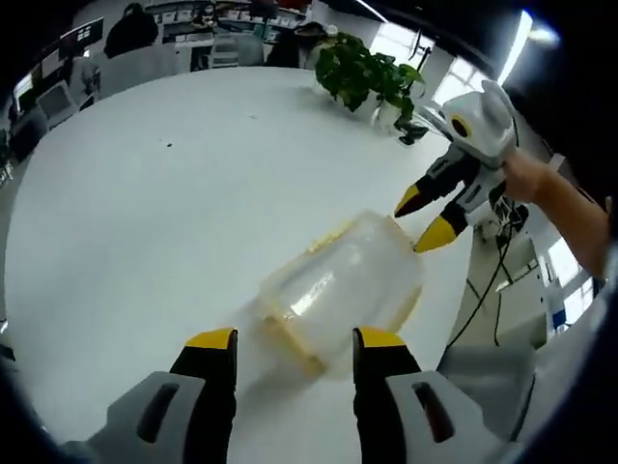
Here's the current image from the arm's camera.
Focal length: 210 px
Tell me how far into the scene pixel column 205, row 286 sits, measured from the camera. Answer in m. 0.198 m
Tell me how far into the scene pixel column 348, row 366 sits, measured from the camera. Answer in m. 0.193 m
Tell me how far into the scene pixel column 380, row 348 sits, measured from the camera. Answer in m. 0.084 m
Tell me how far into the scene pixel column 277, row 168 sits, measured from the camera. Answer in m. 0.332 m
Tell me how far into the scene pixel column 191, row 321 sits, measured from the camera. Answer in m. 0.173 m
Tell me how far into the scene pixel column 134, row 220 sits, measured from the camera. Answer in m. 0.204 m
